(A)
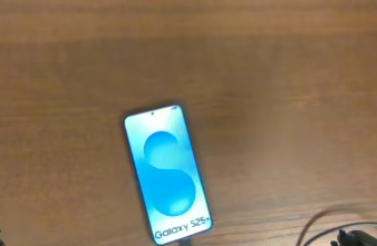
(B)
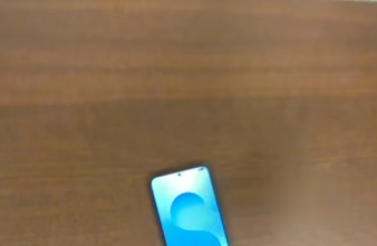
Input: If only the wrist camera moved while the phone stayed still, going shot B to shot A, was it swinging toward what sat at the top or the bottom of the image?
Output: the bottom
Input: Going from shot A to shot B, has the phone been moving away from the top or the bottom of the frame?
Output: the top
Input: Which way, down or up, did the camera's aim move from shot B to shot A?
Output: down
